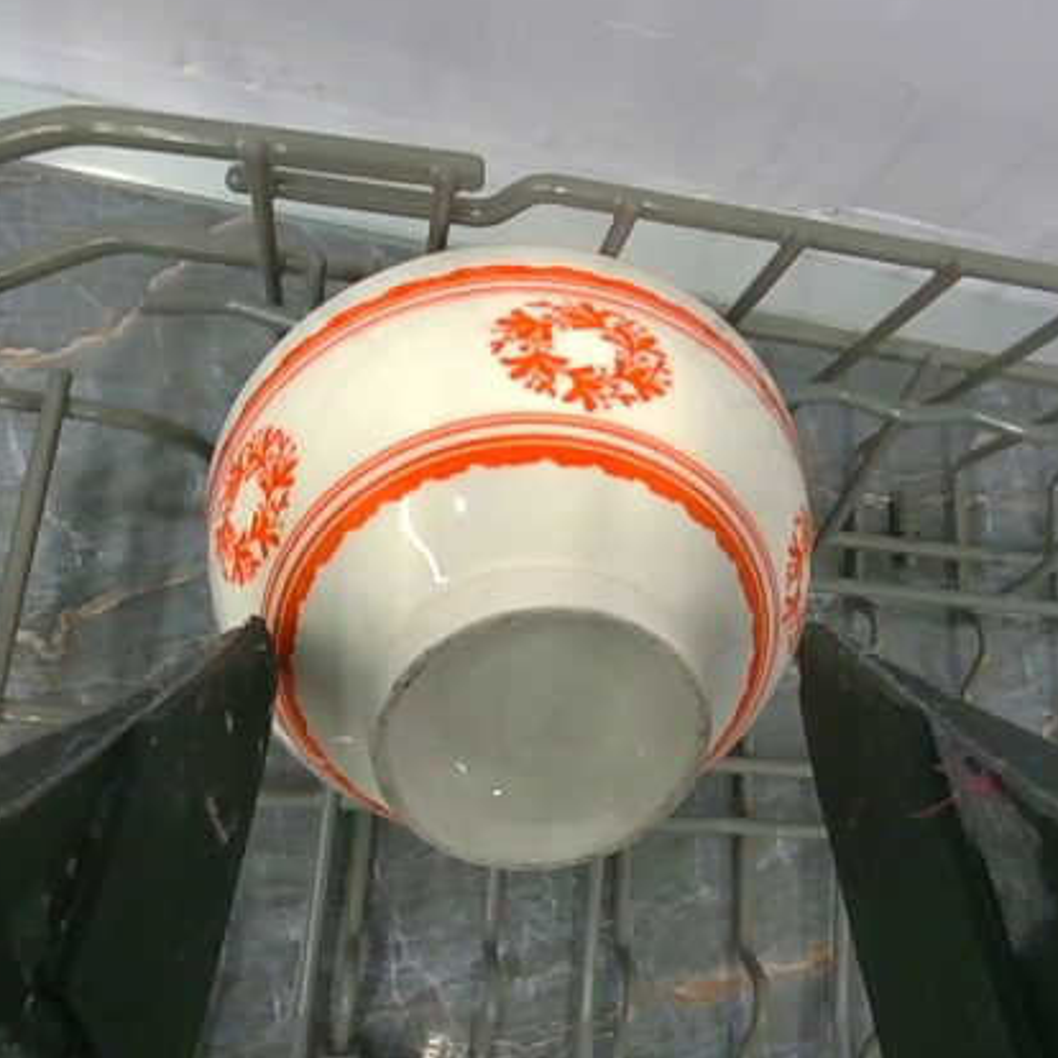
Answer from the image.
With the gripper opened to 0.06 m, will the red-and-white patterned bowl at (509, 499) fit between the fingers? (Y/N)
N

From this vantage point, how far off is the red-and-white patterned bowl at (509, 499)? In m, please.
about 0.135 m

